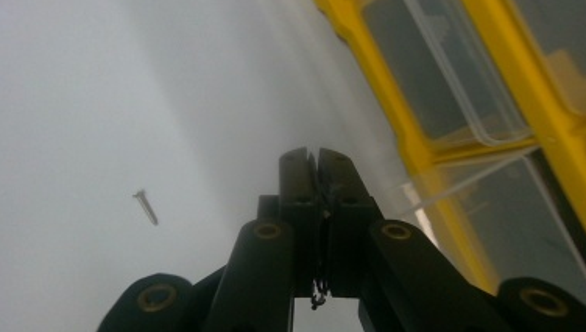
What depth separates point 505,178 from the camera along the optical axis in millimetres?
164

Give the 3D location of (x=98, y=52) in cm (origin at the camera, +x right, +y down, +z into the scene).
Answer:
(-13.3, -7.8, 22.4)

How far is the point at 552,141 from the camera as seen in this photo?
0.440ft

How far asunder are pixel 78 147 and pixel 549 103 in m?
0.253

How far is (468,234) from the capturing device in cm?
21.8

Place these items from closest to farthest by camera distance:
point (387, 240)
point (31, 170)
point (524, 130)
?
point (387, 240), point (524, 130), point (31, 170)

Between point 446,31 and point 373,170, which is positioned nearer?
point 446,31

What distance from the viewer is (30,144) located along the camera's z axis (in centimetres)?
21.3

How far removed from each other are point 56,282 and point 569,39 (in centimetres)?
28.5

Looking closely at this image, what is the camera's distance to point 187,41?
0.233m

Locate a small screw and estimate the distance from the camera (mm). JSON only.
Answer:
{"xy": [145, 208], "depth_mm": 218}

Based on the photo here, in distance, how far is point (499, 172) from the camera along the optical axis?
0.547 ft

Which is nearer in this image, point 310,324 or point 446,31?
point 446,31

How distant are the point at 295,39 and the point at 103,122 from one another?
5.69 inches

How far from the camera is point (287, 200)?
0.270 ft

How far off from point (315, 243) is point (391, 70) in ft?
0.556

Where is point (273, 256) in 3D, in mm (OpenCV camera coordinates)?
(-4, 18, 67)

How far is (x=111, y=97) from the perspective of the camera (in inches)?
8.76
